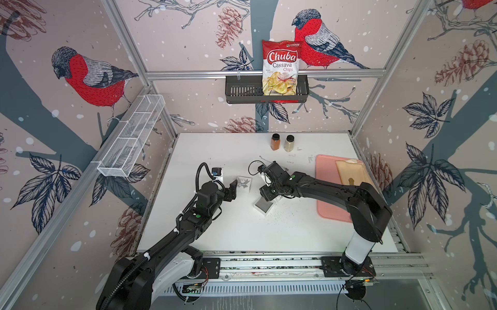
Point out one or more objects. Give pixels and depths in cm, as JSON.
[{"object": "beige spice jar", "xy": [289, 143], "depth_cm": 107.4}, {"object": "orange spice jar", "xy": [275, 141], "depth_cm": 108.0}, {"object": "aluminium mounting rail", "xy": [235, 267], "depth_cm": 75.9}]
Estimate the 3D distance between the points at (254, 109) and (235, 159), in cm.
32.5
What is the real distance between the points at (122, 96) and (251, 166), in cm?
64.3
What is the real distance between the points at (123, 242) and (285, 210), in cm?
71.9
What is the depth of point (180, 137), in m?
1.23
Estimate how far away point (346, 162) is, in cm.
107.2
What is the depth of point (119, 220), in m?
0.78
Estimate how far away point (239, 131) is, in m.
1.27
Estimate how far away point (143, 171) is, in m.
0.95
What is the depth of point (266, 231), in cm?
85.3
